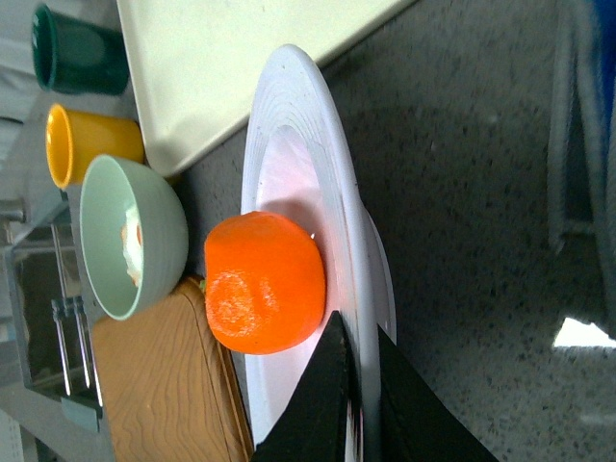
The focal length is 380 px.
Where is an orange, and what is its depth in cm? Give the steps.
Position in the image: (266, 282)
Endpoints: (265, 212), (265, 354)
Size in pixels = 354 - 212 = 142 px
Physical size ≈ 5.7 cm
Distance from the camera = focal length × physical size / size in pixels = 380 × 5.7 / 142 = 15.3 cm
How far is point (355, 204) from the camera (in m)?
0.074
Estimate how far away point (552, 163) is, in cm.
13.7
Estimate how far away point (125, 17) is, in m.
0.365
